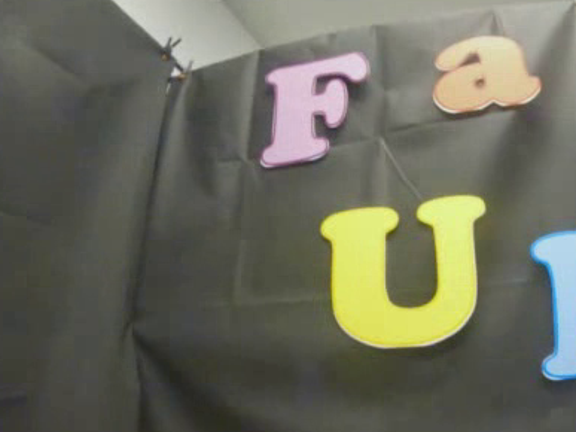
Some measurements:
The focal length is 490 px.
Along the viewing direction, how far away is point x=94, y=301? Roughly 41.2 inches
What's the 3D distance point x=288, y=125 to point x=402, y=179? Roughly 14.7 inches
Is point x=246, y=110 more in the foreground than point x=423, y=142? No
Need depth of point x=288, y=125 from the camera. Roughly 48.5 inches
